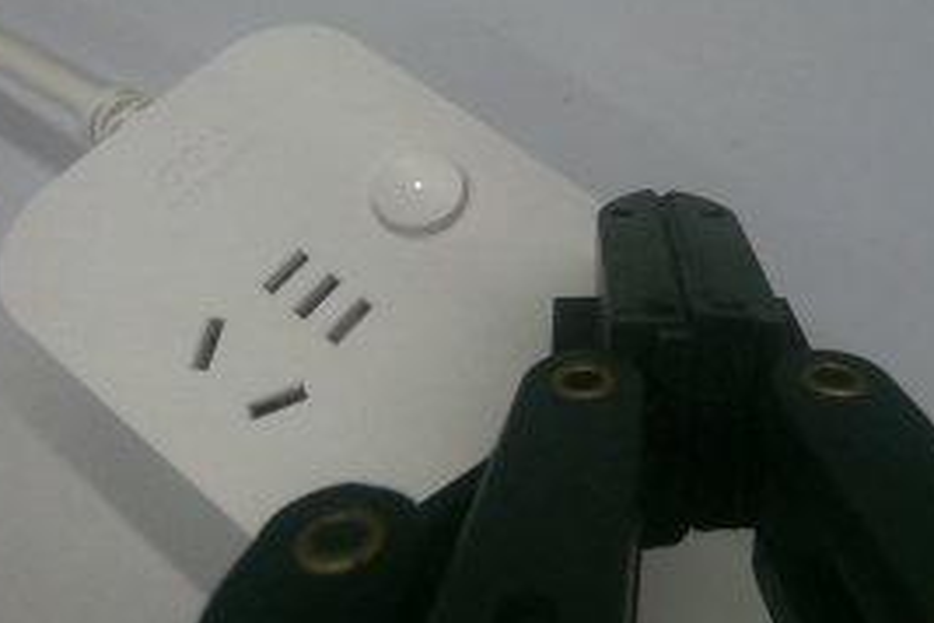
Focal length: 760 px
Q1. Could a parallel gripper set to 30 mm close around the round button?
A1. yes

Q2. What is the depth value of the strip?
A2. It's about 108 mm away.

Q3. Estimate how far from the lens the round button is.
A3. 118 mm.

